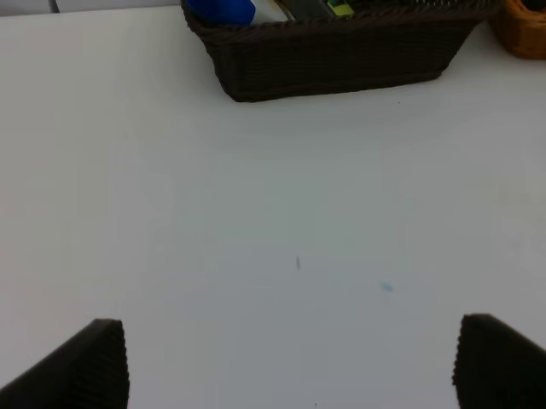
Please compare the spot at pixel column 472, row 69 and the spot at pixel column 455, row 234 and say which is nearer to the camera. the spot at pixel column 455, row 234
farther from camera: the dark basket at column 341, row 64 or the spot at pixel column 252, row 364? the dark basket at column 341, row 64
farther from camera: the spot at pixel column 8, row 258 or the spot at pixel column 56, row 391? the spot at pixel column 8, row 258
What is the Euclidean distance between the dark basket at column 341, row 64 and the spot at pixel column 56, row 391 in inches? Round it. 18 inches
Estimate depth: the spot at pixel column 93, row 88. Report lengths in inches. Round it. 21 inches
